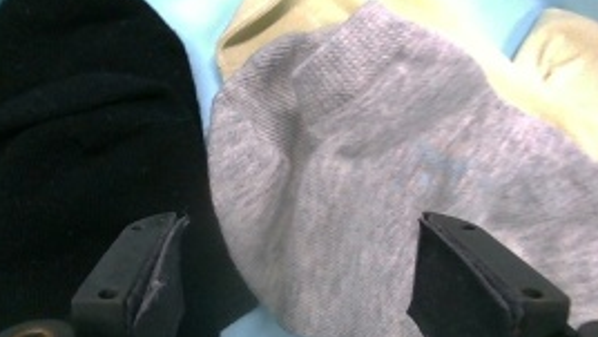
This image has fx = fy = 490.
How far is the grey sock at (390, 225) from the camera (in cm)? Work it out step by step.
Physical size ≈ 7.9 cm
Edges: (303, 334), (497, 94)
Size in pixels = sqrt((497 - 303)^2 + (334 - 94)^2) = 309 px
Depth = focal length * physical size / size in pixels = 490 * 7.9 / 309 = 12.5 cm
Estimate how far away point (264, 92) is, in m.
0.134
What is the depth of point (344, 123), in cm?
11.7
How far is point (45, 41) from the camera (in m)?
0.127
